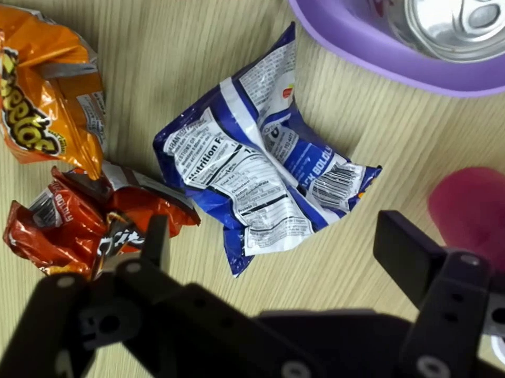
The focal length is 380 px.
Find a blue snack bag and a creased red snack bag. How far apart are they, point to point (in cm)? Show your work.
Blue snack bag: pixel (242, 154), depth ≈ 23.4 cm
Creased red snack bag: pixel (83, 222), depth ≈ 28.5 cm
Gap across the image ≈ 12.2 cm
Depth gap = 28.5 - 23.4 = 5.1 cm
Straight-line distance = √(gap across the image² + depth gap²) = √(12.2² + 5.1²) = 13.2 cm
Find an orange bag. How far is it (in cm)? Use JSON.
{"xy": [34, 56], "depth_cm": 19.9}
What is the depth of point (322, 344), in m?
0.083
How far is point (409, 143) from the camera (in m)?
0.280
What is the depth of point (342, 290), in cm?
35.7
